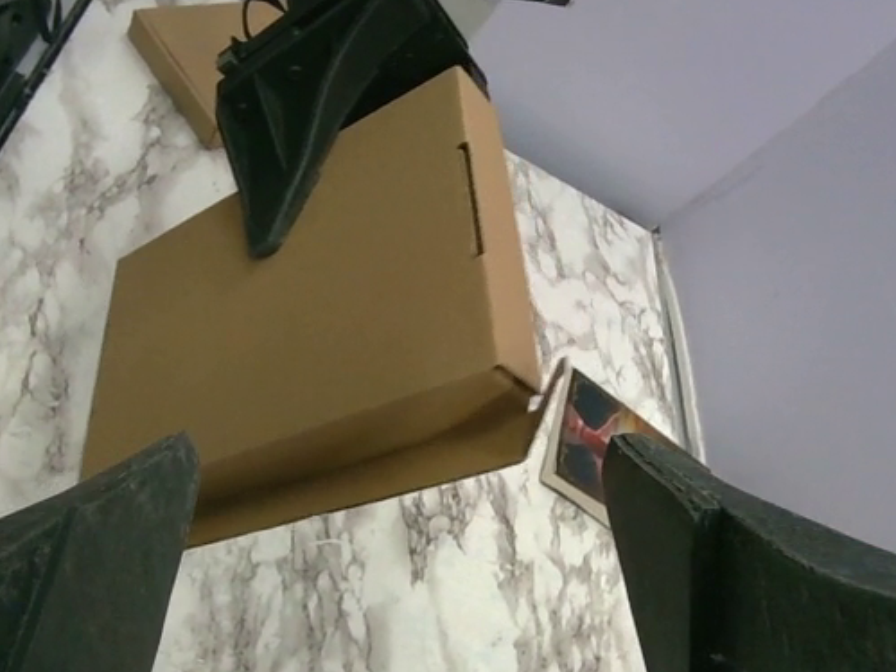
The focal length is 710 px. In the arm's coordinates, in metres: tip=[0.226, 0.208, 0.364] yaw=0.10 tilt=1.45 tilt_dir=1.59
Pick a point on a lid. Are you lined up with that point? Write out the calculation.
Lid: pixel (358, 448)
Going straight down, the gripper lands at: (84, 665)
Gap right in the picture ≈ 0.032 m
Gap up in the picture ≈ 0.038 m
Picture right, in the arm's axes = (cos(yaw), sin(yaw)) = (cos(0.10), sin(0.10)) = (0.995, 0.100)
Picture up, in the arm's axes = (-sin(yaw), cos(yaw)) = (-0.100, 0.995)
Move = gap right × picture right + gap up × picture up = 0.032 × (0.995, 0.100) + 0.038 × (-0.100, 0.995) = (0.028, 0.041) m
New position = tip + move = (0.226, 0.208) + (0.028, 0.041) = (0.254, 0.249) m
Distance to move = √(0.028² + 0.041²) = 0.050 m
Lined up (within 0.02 m)? 0.050 ≥ 0.02, so no
